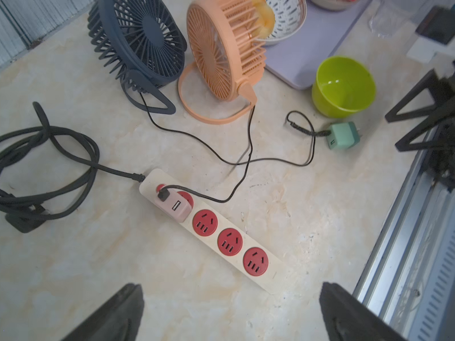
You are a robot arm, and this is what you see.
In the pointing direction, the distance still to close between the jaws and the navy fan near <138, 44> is 246 mm.
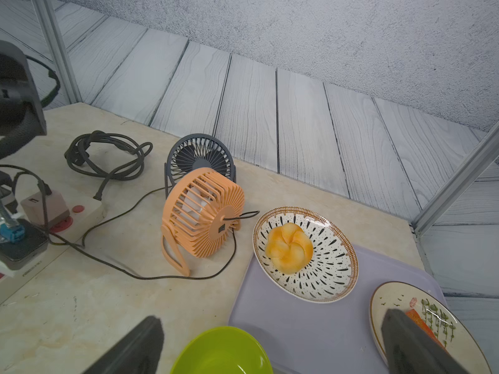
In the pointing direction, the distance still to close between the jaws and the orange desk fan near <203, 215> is 186 mm.
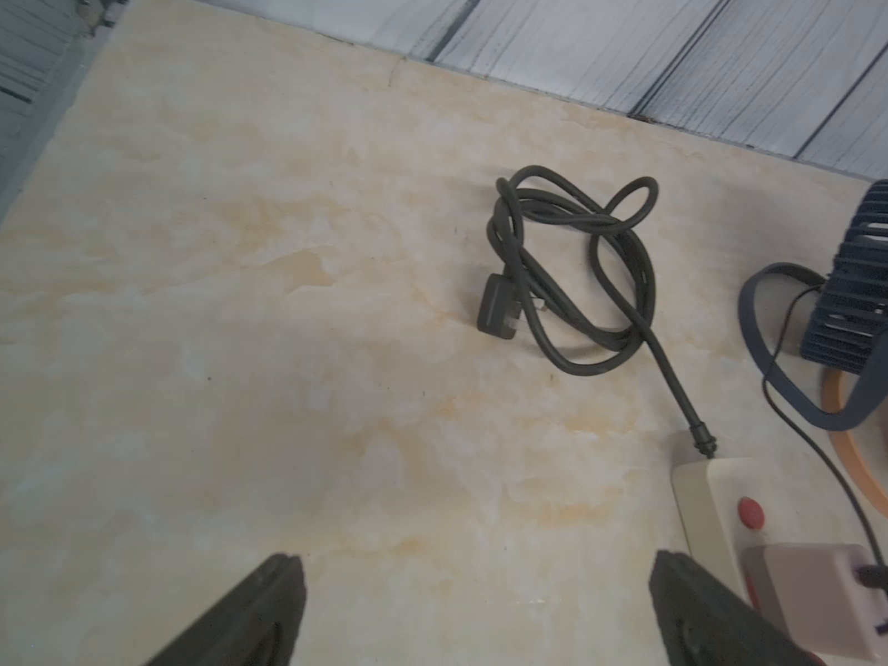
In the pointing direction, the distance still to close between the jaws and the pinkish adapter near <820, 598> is 43 mm.
